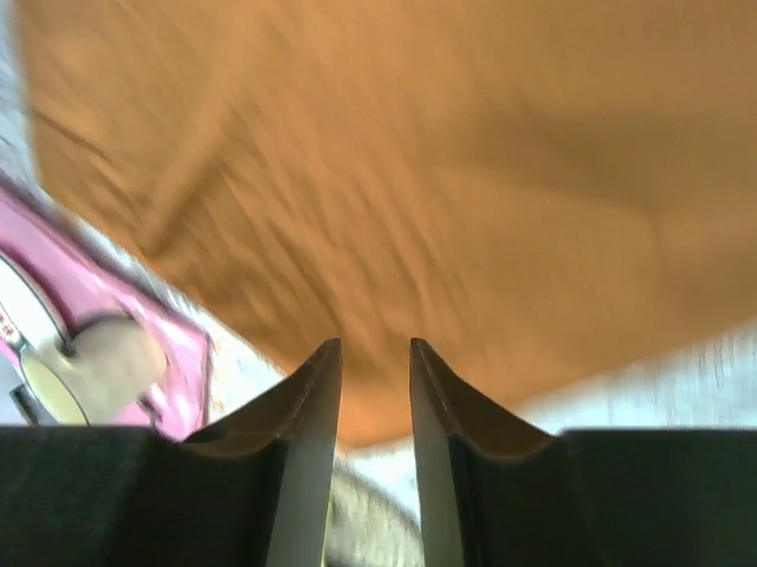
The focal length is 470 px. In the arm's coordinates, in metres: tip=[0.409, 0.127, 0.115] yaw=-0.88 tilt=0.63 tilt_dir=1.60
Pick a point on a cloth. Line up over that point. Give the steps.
Cloth: at (511, 182)
Where the gripper would land: (480, 243)
Error right in the picture ≈ 0.012 m
Error up in the picture ≈ 0.032 m
Picture right, in the arm's axes = (cos(yaw), sin(yaw)) = (cos(-0.88), sin(-0.88)) = (0.637, -0.771)
Picture up, in the arm's axes = (-sin(yaw), cos(yaw)) = (0.771, 0.637)
Move = error right × picture right + error up × picture up = 0.012 × (0.637, -0.771) + 0.032 × (0.771, 0.637) = (0.032, 0.011) m
Goal = tip + move = (0.409, 0.127) + (0.032, 0.011) = (0.441, 0.138) m
Distance to move = √(0.032² + 0.011²) = 0.034 m
Lined up already (within 0.02 m)? 0.034 ≥ 0.02, so no
